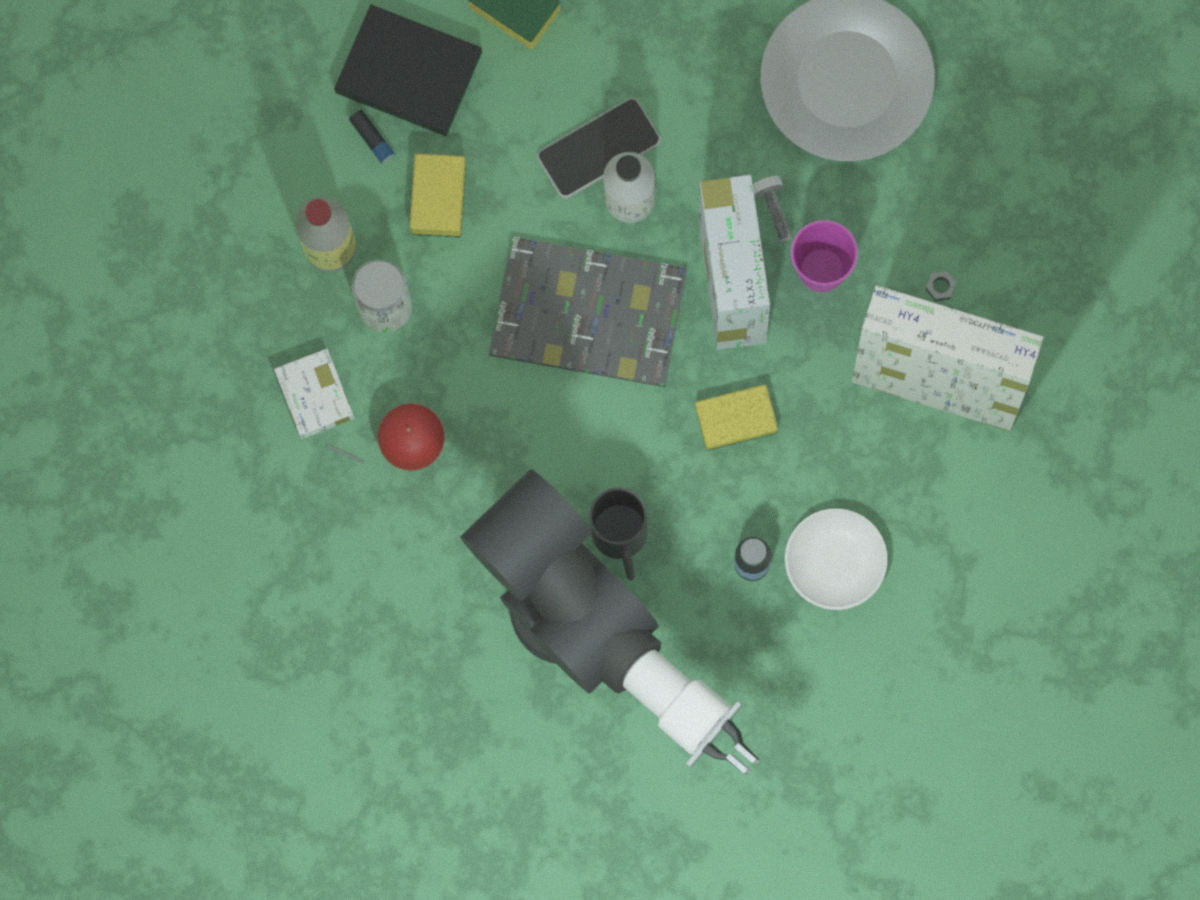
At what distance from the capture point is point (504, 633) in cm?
525.6

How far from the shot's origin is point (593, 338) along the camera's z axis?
5.310 meters

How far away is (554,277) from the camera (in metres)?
5.325

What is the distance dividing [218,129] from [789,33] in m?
0.715

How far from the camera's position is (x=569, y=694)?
5241 mm

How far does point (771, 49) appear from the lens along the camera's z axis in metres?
5.368

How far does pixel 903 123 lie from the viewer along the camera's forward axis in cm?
535.0

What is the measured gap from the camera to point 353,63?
17.597ft

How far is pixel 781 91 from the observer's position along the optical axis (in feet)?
17.590

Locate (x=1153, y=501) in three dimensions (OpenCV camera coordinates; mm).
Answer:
(670, 62, 5271)

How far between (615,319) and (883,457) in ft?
1.206

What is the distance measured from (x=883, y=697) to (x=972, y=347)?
0.489 meters

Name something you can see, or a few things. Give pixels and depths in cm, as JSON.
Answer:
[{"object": "battery", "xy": [371, 136], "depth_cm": 535.0}, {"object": "box", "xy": [945, 358], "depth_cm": 501.2}]

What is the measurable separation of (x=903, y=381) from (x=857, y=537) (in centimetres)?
20.3

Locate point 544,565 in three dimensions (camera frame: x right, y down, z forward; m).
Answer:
(-0.063, 0.130, 4.907)
